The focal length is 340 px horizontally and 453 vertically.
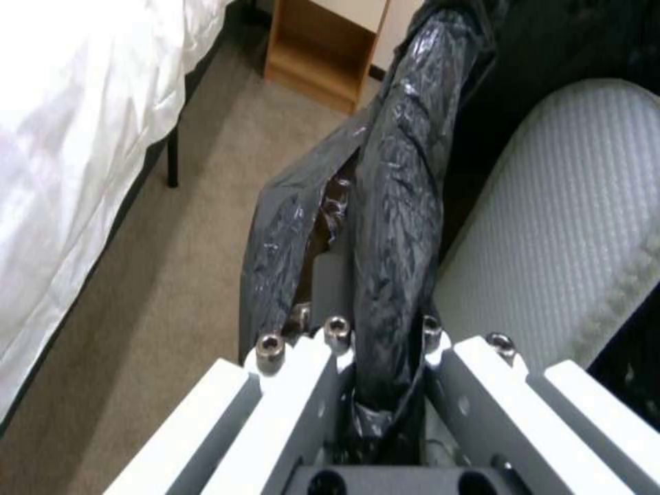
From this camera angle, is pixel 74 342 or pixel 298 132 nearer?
pixel 74 342

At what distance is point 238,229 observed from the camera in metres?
0.90

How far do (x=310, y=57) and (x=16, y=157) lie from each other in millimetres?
1307

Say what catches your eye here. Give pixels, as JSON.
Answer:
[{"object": "slipper", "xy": [551, 226]}]

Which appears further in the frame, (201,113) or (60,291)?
(201,113)

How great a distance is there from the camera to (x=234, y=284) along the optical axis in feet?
2.64

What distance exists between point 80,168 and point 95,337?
435 mm

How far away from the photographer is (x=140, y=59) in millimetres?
384

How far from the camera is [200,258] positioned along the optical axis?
2.657 ft

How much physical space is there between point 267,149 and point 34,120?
0.88 m

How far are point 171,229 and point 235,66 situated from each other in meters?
0.68

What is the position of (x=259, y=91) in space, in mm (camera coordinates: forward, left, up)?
(1266, 259, 438)

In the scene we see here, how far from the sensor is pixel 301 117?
1276mm

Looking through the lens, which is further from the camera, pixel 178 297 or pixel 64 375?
pixel 178 297

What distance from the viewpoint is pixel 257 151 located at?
1.08 m

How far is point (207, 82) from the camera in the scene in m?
1.18

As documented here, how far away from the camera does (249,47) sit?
4.625ft

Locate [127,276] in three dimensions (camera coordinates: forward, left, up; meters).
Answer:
(0.724, 0.434, -0.048)
